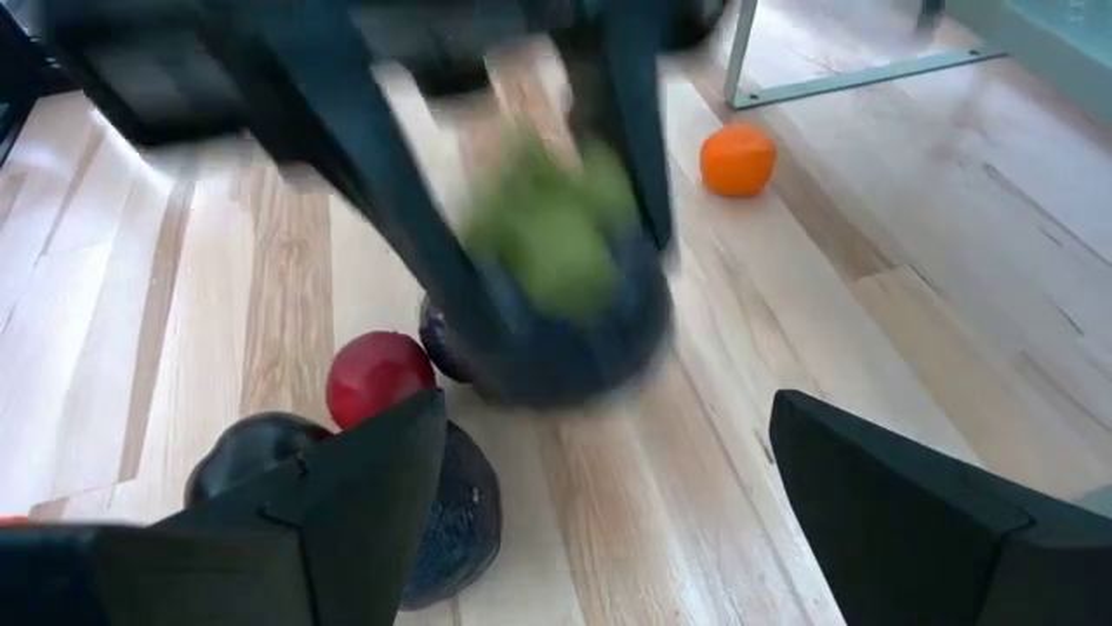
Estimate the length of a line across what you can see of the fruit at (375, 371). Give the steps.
Real size ≈ 4.1 cm
Endpoints: (326, 396), (421, 349)
Size in the image = √((421 − 326)² + (396 − 349)²) = 106 px
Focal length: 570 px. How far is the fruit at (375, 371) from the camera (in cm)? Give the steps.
Distance = focal length × real size ÷ size in the image = 570 × 4.1 ÷ 106 = 22.0 cm
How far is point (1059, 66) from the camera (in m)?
0.174
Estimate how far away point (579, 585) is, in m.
0.211
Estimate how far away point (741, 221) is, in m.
0.322
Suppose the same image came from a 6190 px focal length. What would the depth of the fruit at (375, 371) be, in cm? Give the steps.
Distance = focal length × real size ÷ size in the image = 6190 × 4.1 ÷ 106 = 239.4 cm
